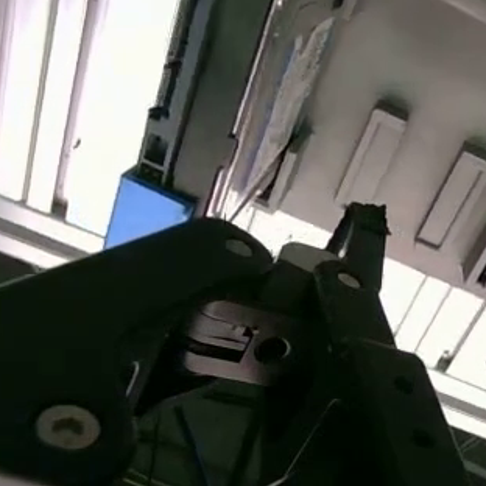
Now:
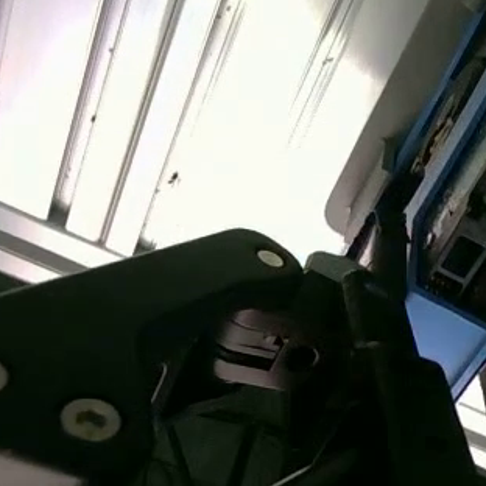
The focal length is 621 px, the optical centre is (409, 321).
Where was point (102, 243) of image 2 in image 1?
[23, 202]
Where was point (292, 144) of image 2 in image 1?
hidden
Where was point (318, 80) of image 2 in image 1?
hidden
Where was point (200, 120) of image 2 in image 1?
[89, 92]
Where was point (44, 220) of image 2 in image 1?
out of view
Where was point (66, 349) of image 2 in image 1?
on the gripper
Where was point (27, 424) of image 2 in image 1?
on the gripper
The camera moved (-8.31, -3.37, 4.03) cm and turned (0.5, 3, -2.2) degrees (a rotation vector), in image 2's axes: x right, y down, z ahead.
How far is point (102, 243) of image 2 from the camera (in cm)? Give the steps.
In image 1: (23, 202)
Lens distortion: too large to triangulate
Depth ≈ 28.3 cm
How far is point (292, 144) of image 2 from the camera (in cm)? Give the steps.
In image 1: hidden, so can't triangulate
Depth ≈ 26.1 cm
